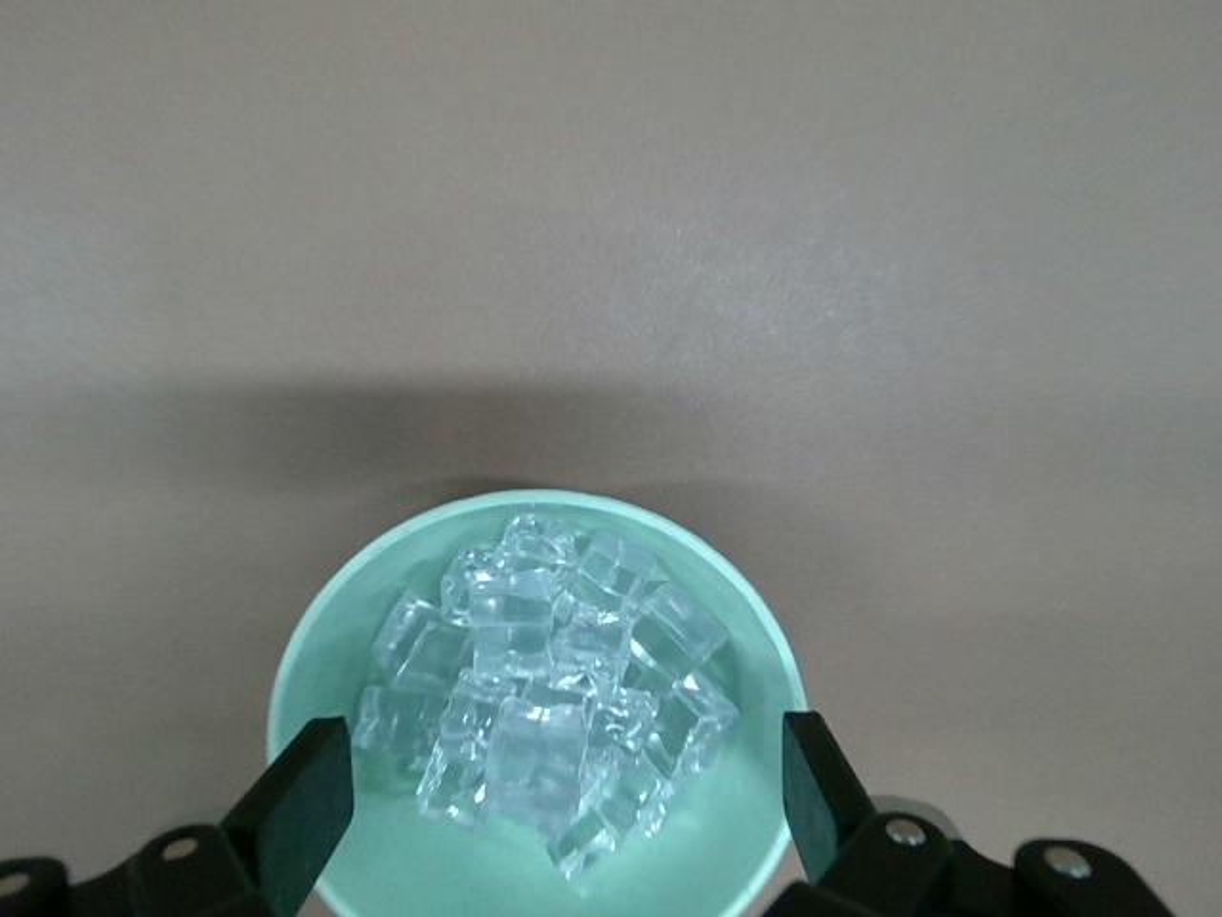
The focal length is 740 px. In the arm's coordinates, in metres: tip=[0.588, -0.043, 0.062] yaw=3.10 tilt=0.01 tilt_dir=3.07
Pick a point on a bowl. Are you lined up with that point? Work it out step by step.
Bowl: pixel (401, 864)
Where the gripper would land: (572, 663)
Offset right in the picture ≈ -0.048 m
Offset up in the picture ≈ -0.054 m
Picture right, in the arm's axes = (cos(yaw), sin(yaw)) = (cos(3.10), sin(3.10)) = (-0.999, 0.042)
Picture up, in the arm's axes = (-sin(yaw), cos(yaw)) = (-0.042, -0.999)
Move = offset right * picture right + offset up * picture up = -0.048 * (-0.999, 0.042) + (-0.054) * (-0.042, -0.999) = (0.050, 0.052) m
New position = tip + move = (0.588, -0.043) + (0.050, 0.052) = (0.638, 0.009) m
Length of the move = sqrt(0.050^2 + 0.052^2) = 0.072 m
Lined up (within 0.02 m)? 0.072 >= 0.02, so no
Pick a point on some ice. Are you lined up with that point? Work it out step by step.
Ice: pixel (697, 715)
Where the gripper would land: (572, 663)
Offset right in the picture ≈ 0.035 m
Offset up in the picture ≈ -0.015 m
Picture right, in the arm's axes = (cos(yaw), sin(yaw)) = (cos(3.10), sin(3.10)) = (-0.999, 0.042)
Picture up, in the arm's axes = (-sin(yaw), cos(yaw)) = (-0.042, -0.999)
Move = offset right * picture right + offset up * picture up = 0.035 * (-0.999, 0.042) + (-0.015) * (-0.042, -0.999) = (-0.034, 0.016) m
New position = tip + move = (0.588, -0.043) + (-0.034, 0.016) = (0.554, -0.027) m
Length of the move = sqrt((-0.034)^2 + 0.016^2) = 0.038 m
Lined up (within 0.02 m)? 0.038 >= 0.02, so no
